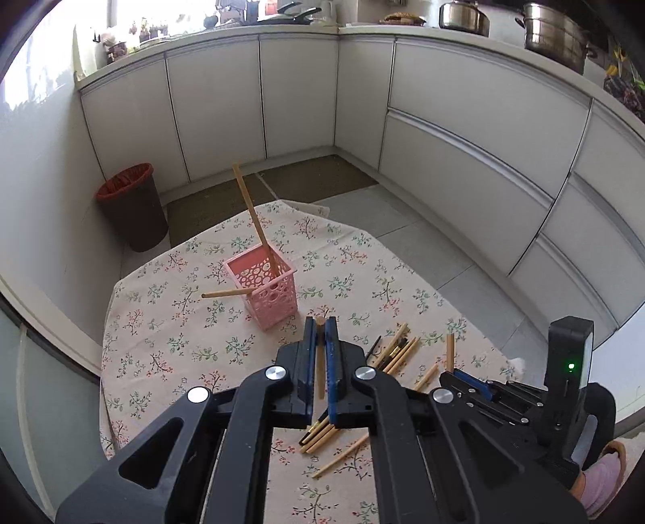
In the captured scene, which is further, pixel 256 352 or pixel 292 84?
pixel 292 84

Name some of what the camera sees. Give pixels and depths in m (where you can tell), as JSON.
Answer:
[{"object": "red liner", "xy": [130, 179]}, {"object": "wooden chopstick", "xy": [320, 370]}, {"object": "floral tablecloth", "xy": [169, 322], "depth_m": 0.369}, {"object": "pink perforated basket", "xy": [264, 288], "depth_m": 0.306}]

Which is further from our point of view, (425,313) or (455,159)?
(455,159)

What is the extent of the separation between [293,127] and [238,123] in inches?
11.43

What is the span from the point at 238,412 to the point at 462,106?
0.892 metres

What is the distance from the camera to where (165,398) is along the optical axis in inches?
11.02

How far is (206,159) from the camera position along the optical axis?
1.012 meters

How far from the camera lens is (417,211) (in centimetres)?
103.6

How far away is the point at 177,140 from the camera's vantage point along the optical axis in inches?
33.93

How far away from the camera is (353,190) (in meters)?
1.140

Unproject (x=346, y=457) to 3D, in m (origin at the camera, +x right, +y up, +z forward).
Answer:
(0.031, -0.248, 0.248)

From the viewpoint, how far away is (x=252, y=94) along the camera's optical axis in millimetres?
899

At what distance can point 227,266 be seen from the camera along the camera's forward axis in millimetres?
332

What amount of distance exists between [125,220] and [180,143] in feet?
1.396

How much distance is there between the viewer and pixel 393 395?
0.220ft

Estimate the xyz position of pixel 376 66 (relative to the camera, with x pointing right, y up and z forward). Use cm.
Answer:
(22.5, 83.2, 78.6)

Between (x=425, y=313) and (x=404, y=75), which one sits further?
(x=404, y=75)

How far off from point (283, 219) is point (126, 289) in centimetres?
38.3
